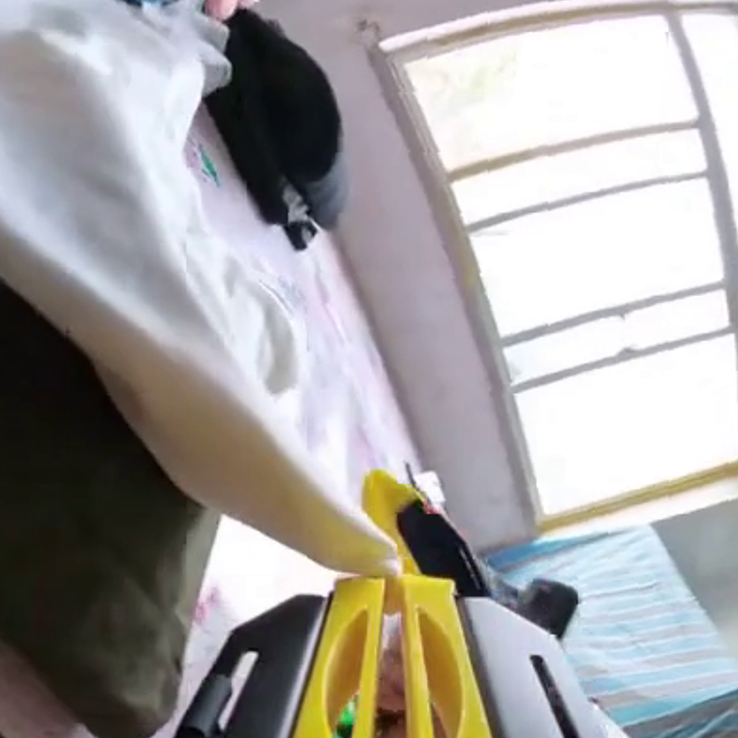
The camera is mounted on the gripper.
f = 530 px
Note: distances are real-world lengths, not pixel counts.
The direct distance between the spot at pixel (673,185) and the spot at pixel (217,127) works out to 250 cm.
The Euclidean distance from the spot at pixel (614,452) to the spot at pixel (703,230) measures 143 cm.
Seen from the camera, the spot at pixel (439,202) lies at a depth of 276 cm.
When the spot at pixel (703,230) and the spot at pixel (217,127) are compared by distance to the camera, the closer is the spot at pixel (217,127).
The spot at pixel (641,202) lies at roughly 274 cm from the camera.
